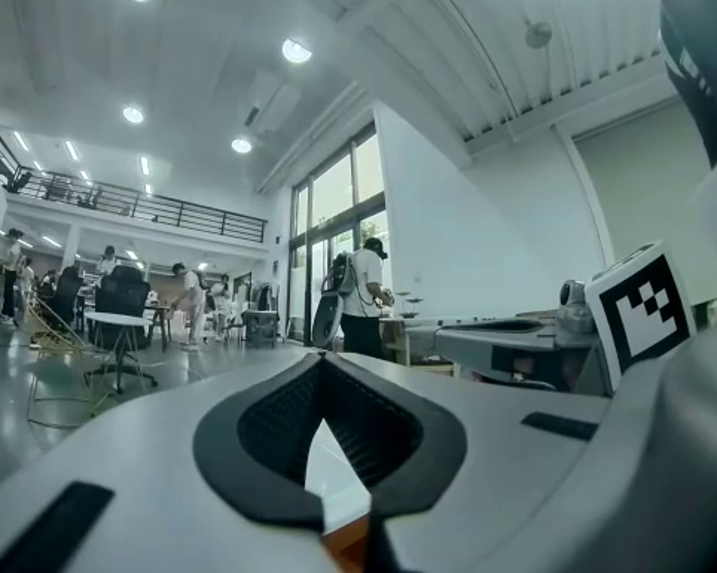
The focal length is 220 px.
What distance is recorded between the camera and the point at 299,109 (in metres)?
3.86

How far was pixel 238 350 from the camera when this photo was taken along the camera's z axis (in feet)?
12.54

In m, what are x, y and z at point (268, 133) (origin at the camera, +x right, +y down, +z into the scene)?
(-2.139, -3.778, 4.424)

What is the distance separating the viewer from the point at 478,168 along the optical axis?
7.346ft

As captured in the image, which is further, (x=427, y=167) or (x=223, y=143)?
(x=223, y=143)

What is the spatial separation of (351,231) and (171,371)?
3587mm

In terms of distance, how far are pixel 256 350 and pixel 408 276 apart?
307.6 centimetres

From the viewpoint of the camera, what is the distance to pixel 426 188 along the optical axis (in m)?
2.73

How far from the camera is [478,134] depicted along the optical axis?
6.882 feet

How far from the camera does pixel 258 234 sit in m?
6.12

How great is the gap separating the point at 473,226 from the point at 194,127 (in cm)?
640.1

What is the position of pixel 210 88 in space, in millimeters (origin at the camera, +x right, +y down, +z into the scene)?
(-3017, -4154, 2940)

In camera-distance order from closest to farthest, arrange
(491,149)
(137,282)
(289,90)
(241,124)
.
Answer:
1. (137,282)
2. (491,149)
3. (289,90)
4. (241,124)

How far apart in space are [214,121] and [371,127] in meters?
3.82

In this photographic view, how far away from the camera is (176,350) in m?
2.98

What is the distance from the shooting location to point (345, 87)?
3385 millimetres

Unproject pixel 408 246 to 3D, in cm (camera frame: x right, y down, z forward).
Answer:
(66.0, -51.4, 292.9)

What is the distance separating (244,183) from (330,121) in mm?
3600

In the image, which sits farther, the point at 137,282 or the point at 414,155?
the point at 414,155

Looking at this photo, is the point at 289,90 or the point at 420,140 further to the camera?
the point at 289,90

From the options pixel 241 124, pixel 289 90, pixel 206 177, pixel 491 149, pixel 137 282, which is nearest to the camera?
pixel 137 282

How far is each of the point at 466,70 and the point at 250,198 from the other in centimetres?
646.4

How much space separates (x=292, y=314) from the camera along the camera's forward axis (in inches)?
217.76
